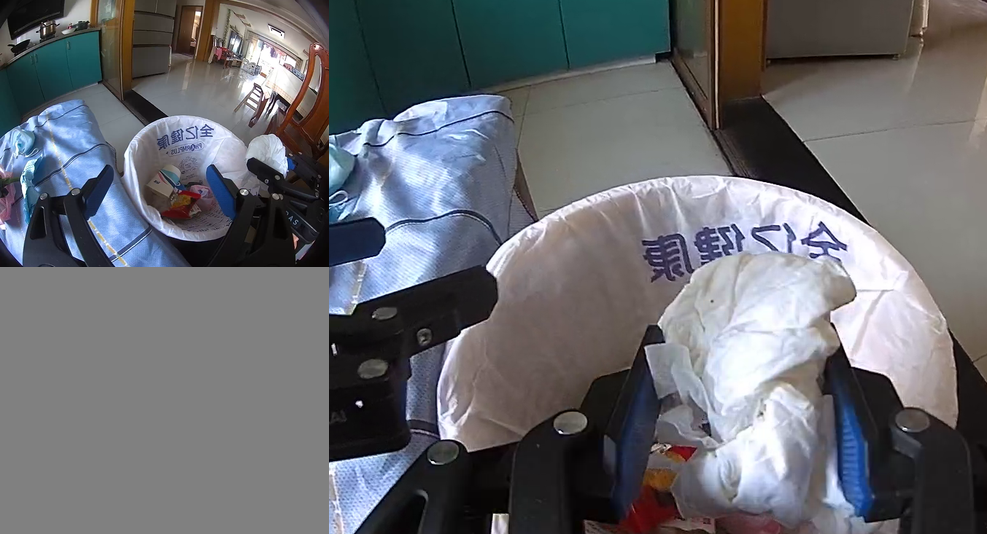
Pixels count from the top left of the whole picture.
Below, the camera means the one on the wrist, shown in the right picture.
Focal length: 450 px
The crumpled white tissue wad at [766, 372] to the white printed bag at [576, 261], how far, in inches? Around 9.6 in.
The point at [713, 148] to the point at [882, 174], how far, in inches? Around 19.1 in.
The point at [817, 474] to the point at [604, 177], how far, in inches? Around 45.7 in.
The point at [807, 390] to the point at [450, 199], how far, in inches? Around 12.2 in.
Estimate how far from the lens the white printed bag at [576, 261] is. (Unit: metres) Roughly 0.325 m.
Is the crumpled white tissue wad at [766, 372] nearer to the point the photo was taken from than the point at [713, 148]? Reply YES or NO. YES
